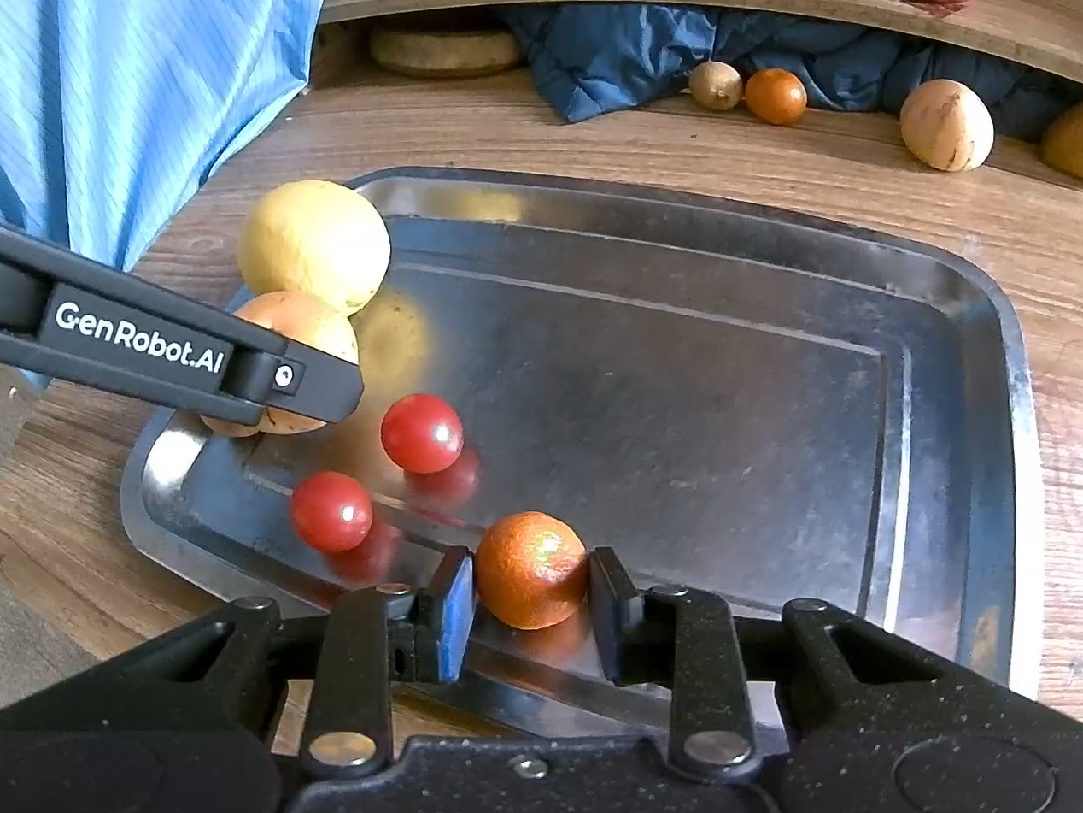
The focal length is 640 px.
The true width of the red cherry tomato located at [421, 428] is 2.6 cm.
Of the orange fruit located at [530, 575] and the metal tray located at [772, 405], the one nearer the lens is the orange fruit.
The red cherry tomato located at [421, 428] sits 19.2 cm from the camera.
